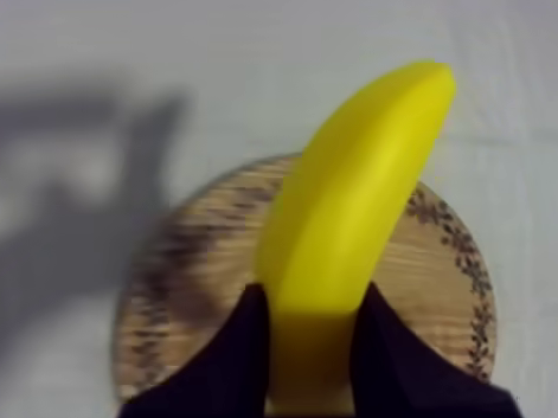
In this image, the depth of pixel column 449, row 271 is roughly 366 mm.
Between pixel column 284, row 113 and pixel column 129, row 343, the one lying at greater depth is pixel column 284, row 113.
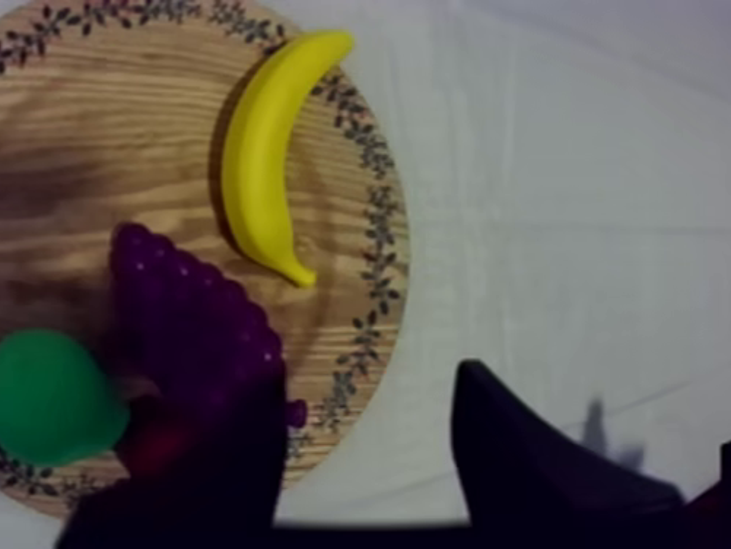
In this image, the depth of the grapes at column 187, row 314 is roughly 278 mm.
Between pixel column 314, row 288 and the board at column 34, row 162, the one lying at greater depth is pixel column 314, row 288.
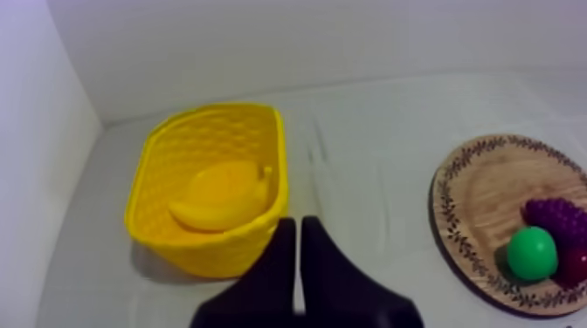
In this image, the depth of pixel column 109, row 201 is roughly 532 mm.
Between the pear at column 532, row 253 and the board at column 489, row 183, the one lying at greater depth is the board.
